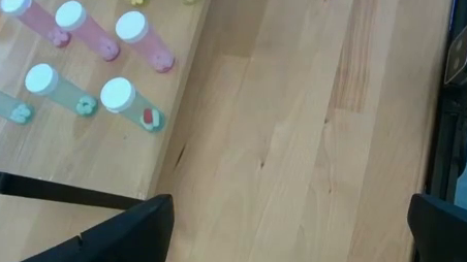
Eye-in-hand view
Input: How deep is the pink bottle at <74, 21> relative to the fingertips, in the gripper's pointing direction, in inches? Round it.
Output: Looks like 8in.
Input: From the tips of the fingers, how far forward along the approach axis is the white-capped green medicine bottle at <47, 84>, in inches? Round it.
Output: Still 7in.
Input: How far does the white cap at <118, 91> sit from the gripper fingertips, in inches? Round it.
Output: Something like 8in.
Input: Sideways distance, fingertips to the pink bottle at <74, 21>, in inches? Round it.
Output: It comes to 7in to the left.
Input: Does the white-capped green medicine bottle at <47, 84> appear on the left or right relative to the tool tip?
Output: Going by the photo, left.
